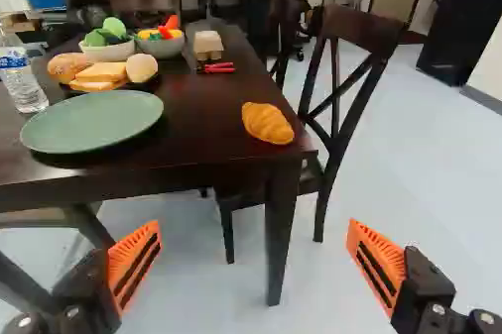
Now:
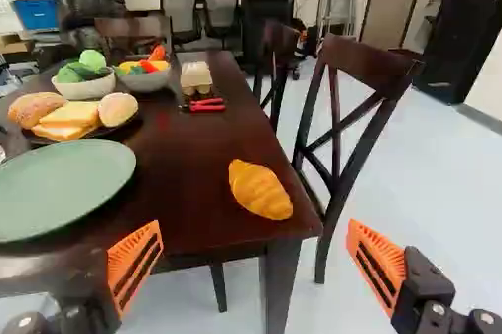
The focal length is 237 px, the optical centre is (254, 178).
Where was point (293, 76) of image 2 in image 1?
[298, 57]
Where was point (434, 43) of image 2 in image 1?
[438, 24]
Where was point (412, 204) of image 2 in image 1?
[407, 176]
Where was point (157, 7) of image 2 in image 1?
out of view
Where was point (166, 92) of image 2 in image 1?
[179, 59]
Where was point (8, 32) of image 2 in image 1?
[15, 11]
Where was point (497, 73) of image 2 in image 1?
[499, 54]
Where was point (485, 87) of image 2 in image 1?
[488, 67]
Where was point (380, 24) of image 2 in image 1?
[387, 5]
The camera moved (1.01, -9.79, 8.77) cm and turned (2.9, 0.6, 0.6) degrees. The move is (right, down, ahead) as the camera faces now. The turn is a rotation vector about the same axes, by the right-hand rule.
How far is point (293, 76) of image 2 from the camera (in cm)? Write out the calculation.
Match in image 1: (298, 57)
Lens distortion: small
Without the rotation = (298, 57) rotated by (-2.9, -0.6, -0.6) degrees = (293, 72)
Disparity in y = 72 - 76 = -4 px, too small to triangulate
Depth by eye: about 321.3 cm
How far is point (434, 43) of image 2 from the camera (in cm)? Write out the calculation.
Match in image 1: (438, 24)
Lens distortion: small
Without the rotation = (438, 24) rotated by (-2.9, -0.6, -0.6) degrees = (427, 40)
Disparity in x = 427 - 434 = -7 px, too small to triangulate
Depth by eye: about 254.0 cm
